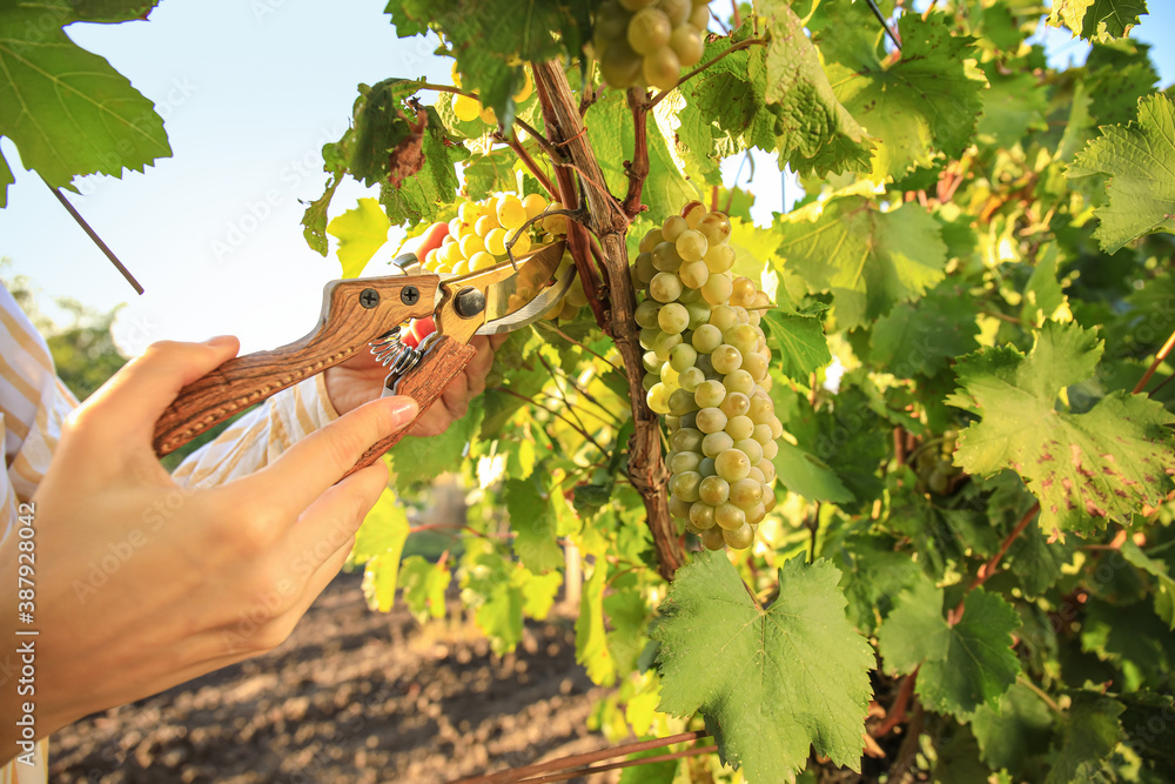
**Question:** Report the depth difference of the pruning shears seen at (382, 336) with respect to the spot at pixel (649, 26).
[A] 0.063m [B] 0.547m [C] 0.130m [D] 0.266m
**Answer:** [C] 0.130m

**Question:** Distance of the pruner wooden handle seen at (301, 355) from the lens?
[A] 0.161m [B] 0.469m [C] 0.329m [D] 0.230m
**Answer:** [C] 0.329m

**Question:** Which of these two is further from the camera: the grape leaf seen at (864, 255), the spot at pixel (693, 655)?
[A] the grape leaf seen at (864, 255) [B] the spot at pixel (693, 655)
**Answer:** [A] the grape leaf seen at (864, 255)

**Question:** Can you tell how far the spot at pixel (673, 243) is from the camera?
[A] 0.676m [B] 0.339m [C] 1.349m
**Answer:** [B] 0.339m

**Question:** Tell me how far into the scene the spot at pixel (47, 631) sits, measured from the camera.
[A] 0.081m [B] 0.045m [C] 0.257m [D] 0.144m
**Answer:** [C] 0.257m

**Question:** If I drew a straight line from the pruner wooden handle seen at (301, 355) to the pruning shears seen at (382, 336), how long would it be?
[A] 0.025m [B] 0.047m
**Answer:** [B] 0.047m

